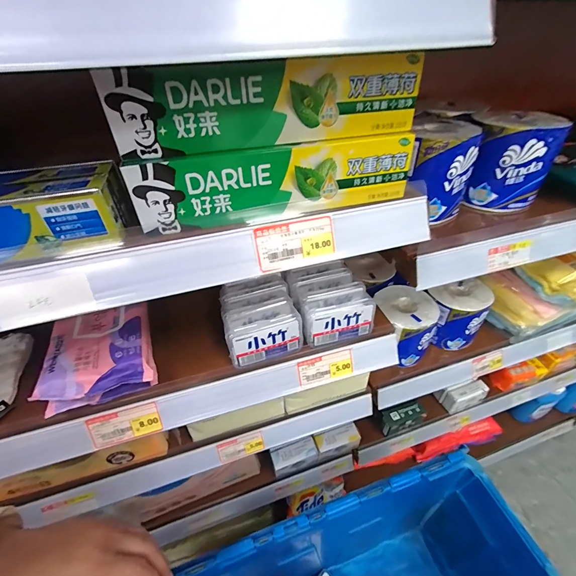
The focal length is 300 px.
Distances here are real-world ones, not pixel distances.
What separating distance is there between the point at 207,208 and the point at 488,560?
2.209ft

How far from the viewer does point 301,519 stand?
0.414 meters

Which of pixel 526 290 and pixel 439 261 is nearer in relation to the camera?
pixel 439 261

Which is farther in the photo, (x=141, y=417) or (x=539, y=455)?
(x=539, y=455)

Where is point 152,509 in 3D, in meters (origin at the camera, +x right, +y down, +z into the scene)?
(-0.271, 0.441, 0.604)

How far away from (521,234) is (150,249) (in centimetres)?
42.3

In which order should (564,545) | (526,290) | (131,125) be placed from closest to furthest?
(131,125), (526,290), (564,545)

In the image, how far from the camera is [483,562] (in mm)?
489

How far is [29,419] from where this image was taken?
0.313 meters

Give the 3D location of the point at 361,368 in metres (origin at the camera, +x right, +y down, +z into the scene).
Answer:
(0.094, 0.102, 0.387)

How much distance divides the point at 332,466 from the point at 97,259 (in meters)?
0.688

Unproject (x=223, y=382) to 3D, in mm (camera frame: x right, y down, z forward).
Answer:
(-74, 109, 350)

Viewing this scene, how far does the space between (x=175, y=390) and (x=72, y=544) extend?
5.62 inches

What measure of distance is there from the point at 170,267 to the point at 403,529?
0.732 meters

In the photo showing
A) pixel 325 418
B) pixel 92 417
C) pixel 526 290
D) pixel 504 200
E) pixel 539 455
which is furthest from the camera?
pixel 539 455

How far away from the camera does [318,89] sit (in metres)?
0.226

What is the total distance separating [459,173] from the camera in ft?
1.189

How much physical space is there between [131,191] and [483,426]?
1.202m

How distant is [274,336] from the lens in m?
0.341

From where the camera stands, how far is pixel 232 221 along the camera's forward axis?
0.847ft

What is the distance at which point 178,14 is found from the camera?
152mm

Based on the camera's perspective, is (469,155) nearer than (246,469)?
Yes

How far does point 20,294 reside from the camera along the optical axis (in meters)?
0.221
